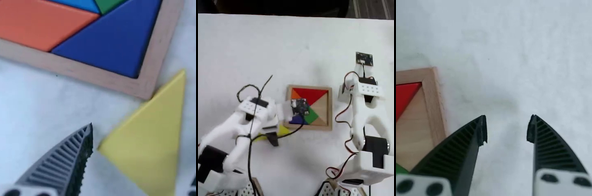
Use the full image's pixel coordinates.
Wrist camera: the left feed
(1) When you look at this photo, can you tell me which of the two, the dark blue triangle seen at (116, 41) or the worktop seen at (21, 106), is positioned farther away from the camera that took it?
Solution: The worktop.
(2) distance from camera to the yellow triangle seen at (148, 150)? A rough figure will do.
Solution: 121 millimetres.
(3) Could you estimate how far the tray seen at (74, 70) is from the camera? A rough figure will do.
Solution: 111 millimetres.
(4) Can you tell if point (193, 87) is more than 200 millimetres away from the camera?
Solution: No.
